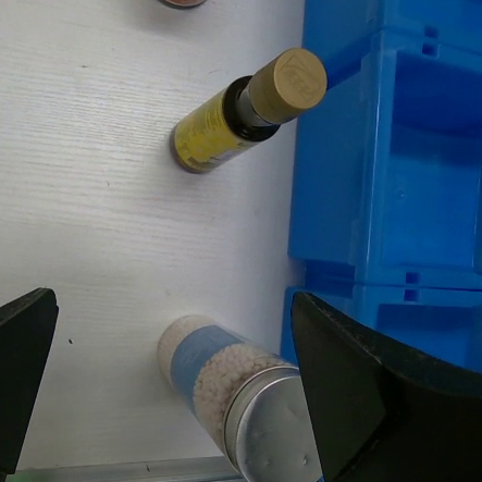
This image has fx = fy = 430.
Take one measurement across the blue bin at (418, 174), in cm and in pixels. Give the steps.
Real span ≈ 14.8 cm
Edge pixels: (414, 285), (428, 46)
Span in the image = √((428 - 414)² + (285 - 46)²) = 239 px
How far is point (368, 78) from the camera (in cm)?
26.1
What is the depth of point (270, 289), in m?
0.357
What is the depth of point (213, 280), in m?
0.342
